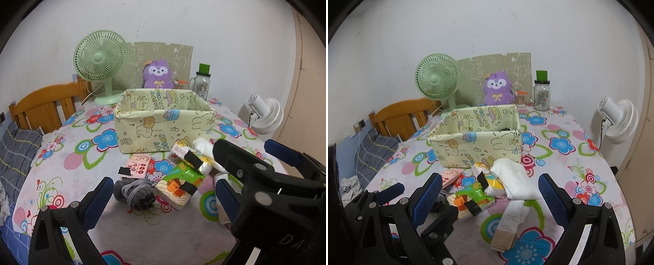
**Question:** Which has more distance from the camera: point 229,101 or the grey drawstring pouch located at 133,192?
**Answer:** point 229,101

**Question:** the depth at point 58,174 (cm)? Round it.
**Answer:** 20 cm

**Question:** Depth of point 255,209 from the viewer (cm)? Round it.
**Answer:** 3 cm

**Question:** Give the depth of point 257,87 relative to the camera. In cm, please. Round it.
**Answer:** 70 cm

**Question:** Seen from the camera, which is farther off, point 121,100 or point 234,112?
**Answer:** point 234,112

**Question:** Say the depth of point 207,136. In cm, please. Round it.
**Answer:** 26 cm

**Question:** Between point 121,100 and the grey drawstring pouch located at 133,192, how far is it (cm)? Round it.
**Answer:** 19 cm

